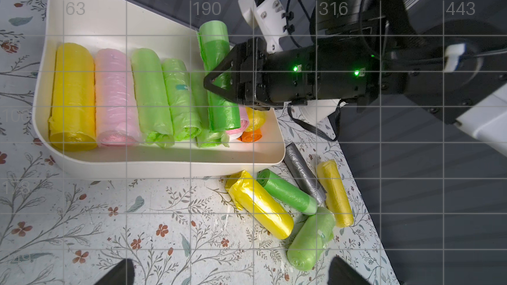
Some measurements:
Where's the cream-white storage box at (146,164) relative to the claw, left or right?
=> left
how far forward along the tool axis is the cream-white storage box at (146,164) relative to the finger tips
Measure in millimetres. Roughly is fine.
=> 137 mm
